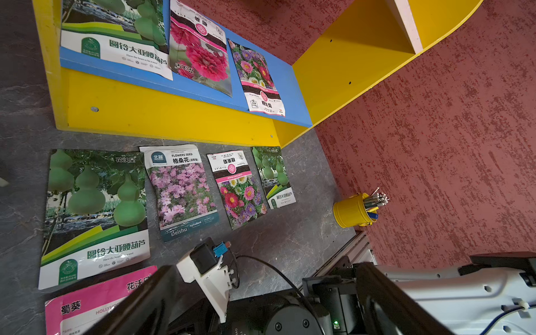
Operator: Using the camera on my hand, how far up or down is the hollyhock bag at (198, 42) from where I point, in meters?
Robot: 0.121 metres up in the wrist view.
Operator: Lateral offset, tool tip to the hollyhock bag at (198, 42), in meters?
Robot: Estimate: 0.122 metres to the left.
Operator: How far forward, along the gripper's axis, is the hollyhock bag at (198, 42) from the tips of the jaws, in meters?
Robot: 0.337 metres or so.
